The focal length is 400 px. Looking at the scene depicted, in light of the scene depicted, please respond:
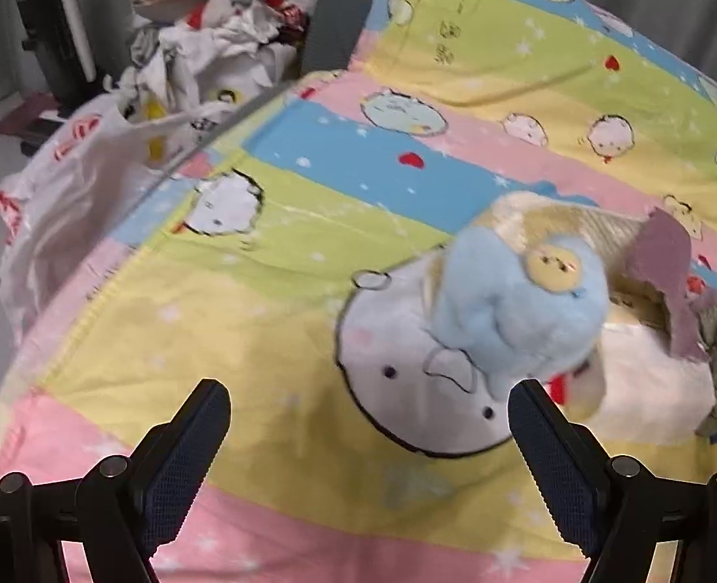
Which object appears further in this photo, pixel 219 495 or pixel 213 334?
pixel 213 334

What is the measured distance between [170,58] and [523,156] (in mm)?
486

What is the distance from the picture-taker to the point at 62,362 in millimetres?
189

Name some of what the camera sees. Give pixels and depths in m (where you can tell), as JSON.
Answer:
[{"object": "beige cloth", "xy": [564, 226]}, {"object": "purple cloth", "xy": [671, 285], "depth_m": 0.193}, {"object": "striped cartoon blanket", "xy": [258, 298], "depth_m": 0.245}]

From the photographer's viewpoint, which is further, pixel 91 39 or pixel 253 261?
pixel 91 39

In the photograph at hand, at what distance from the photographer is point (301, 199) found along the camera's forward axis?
30.6cm

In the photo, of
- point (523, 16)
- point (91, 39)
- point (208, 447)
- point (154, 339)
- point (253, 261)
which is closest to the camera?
point (208, 447)

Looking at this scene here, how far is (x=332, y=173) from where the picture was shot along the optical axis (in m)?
0.331

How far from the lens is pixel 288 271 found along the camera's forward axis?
10.33 inches

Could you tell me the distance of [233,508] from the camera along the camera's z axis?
0.170m

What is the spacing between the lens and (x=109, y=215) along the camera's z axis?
430 millimetres

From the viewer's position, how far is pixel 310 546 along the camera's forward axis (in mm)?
167

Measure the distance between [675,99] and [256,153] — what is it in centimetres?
58.4

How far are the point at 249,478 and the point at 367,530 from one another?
65 millimetres

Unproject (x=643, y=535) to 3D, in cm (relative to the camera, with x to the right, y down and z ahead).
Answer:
(4.9, 4.3, 4.7)

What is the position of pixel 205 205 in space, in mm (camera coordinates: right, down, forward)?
(-114, -63, 279)

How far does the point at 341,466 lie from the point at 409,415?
0.050m

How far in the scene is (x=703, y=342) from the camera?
0.742 feet
